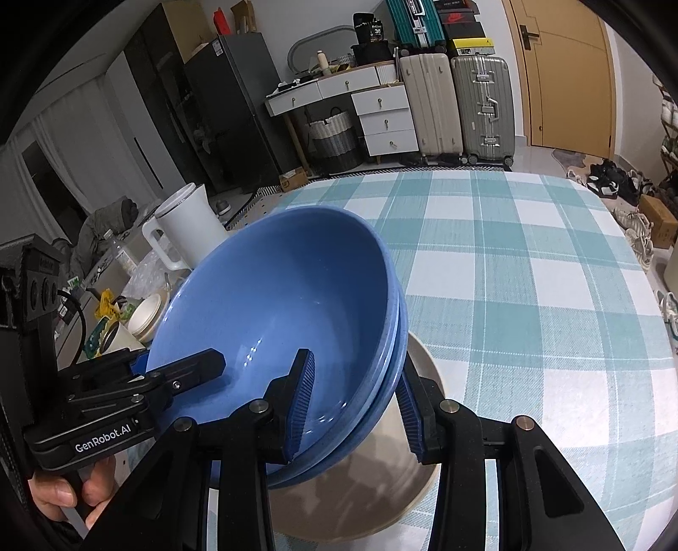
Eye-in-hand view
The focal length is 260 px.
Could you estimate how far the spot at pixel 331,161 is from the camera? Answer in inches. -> 76.1
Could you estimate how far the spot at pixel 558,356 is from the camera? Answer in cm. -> 19.6
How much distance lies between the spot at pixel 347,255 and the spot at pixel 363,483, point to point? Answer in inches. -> 7.1
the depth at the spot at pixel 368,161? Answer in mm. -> 1983
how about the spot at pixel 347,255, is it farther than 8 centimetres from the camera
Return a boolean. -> True
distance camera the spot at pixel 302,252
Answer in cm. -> 20.1
